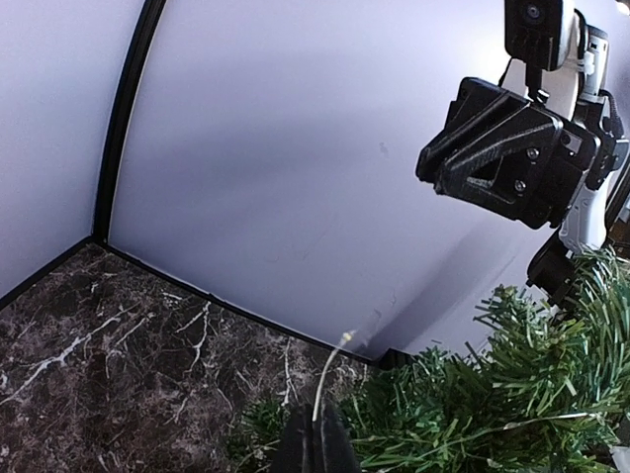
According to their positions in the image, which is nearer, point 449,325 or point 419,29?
point 419,29

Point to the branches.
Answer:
(493, 416)

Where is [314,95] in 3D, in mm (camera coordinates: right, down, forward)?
(-1, -240, 546)

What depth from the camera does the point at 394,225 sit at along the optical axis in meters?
0.627

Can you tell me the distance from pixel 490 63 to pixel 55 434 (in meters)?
0.856

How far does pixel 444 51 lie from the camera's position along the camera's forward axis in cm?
49.1

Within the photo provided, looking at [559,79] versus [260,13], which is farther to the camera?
[260,13]

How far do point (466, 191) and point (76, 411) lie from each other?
19.34 inches

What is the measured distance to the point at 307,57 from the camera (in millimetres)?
521

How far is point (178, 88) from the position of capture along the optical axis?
21.99 inches

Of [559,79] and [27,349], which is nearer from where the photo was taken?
[559,79]

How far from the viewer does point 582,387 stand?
92 millimetres

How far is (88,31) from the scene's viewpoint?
38.6 centimetres

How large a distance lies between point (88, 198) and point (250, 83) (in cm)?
41.9

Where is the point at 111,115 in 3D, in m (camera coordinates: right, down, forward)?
(-0.406, -0.243, 0.565)

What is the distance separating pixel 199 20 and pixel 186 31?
0.032 m

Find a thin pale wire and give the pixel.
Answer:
(323, 379)

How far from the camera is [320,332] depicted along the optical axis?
74.6 centimetres

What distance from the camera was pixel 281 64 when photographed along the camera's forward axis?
52.9 cm
